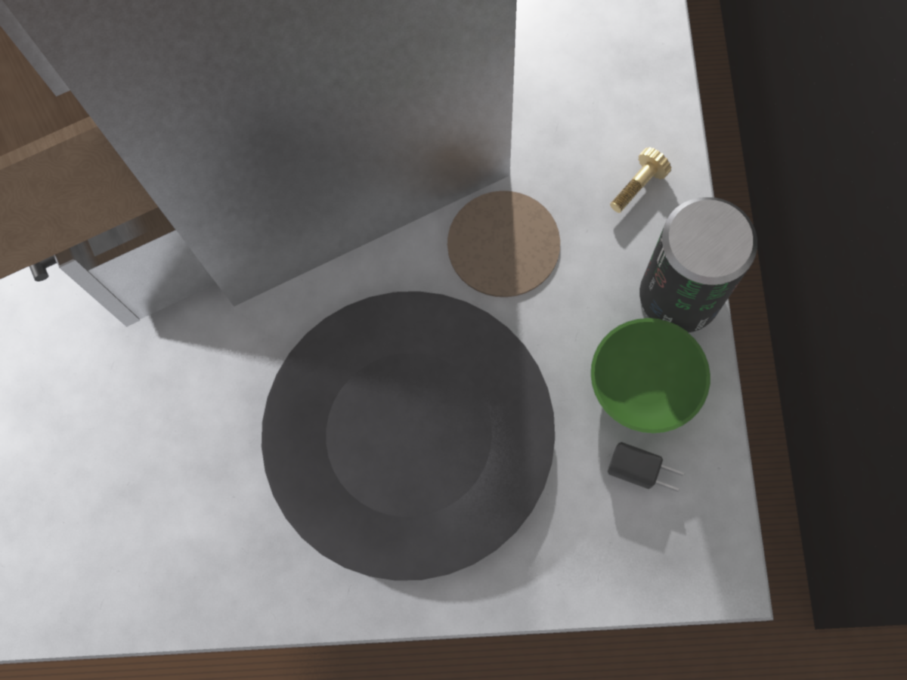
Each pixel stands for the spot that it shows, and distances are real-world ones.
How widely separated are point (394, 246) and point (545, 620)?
1.056 ft

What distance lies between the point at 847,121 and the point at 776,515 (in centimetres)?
61.9

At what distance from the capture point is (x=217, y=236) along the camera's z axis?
0.713 meters

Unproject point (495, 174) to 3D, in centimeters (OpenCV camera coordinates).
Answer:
(3.5, -13.8, 84.0)

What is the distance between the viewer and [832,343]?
1.360 metres

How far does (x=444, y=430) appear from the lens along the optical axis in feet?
2.595

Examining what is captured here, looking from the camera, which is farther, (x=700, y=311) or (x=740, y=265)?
(x=700, y=311)

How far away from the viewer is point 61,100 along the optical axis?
0.704 m

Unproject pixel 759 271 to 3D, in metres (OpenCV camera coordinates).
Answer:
(0.505, -0.113, 1.673)

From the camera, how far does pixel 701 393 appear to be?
0.771 meters

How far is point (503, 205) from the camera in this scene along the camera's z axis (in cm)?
84.5

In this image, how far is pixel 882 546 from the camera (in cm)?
123.2

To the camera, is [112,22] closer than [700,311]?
Yes

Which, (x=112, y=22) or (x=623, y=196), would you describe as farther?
(x=623, y=196)

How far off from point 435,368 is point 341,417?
0.276 ft

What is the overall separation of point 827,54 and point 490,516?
0.876 meters

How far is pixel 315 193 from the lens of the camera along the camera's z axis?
28.48 inches
